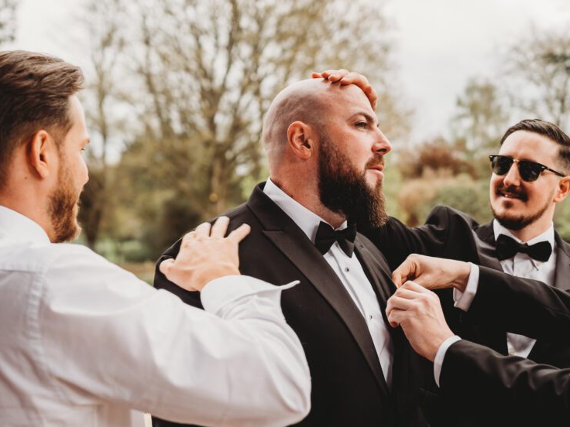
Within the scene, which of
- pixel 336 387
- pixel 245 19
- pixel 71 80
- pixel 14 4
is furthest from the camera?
pixel 14 4

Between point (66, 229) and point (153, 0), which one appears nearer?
point (66, 229)

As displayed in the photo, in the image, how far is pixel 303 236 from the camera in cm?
231

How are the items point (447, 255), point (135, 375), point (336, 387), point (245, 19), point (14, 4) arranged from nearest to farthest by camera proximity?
point (135, 375), point (336, 387), point (447, 255), point (245, 19), point (14, 4)

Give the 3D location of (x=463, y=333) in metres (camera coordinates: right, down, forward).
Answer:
(0.95, 0.63, 2.97)

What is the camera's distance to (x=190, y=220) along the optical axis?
25393 mm

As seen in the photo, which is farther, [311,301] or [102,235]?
[102,235]

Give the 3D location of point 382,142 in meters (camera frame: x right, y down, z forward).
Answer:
(0.44, -0.32, 2.51)

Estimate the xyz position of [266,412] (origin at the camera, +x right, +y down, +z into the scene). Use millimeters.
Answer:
(-47, 520, 1483)

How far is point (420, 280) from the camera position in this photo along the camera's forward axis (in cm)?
267

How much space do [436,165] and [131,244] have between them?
1715cm

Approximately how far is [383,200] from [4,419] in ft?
5.59

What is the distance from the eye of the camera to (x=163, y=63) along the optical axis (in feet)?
53.8

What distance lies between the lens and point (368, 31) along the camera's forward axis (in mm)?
16771

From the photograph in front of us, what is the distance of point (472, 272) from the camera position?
2.78 m

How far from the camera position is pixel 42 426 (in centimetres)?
140

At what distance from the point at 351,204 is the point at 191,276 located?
851 millimetres

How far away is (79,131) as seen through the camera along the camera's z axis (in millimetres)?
1703

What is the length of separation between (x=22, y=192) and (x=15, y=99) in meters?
0.25

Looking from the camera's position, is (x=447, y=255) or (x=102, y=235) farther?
(x=102, y=235)

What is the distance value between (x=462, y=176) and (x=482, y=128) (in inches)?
583

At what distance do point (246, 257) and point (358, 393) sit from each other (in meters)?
0.65

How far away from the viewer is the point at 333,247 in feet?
8.13
